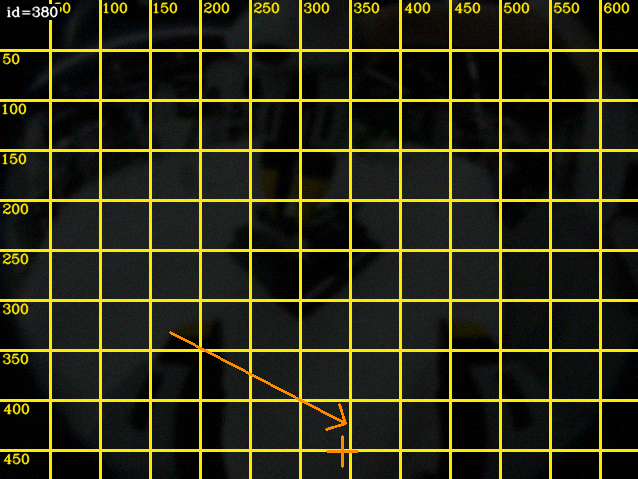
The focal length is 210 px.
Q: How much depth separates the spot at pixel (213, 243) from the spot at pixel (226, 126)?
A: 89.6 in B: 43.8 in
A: A
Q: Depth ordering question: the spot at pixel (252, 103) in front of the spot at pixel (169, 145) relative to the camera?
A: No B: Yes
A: A
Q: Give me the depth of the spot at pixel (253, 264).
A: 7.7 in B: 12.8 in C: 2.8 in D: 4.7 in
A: A
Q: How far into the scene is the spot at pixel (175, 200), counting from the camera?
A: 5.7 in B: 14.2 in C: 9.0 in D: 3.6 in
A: B
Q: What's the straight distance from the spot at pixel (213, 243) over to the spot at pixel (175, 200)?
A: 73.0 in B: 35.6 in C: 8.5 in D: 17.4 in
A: C
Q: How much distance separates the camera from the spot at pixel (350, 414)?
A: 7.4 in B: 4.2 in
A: B
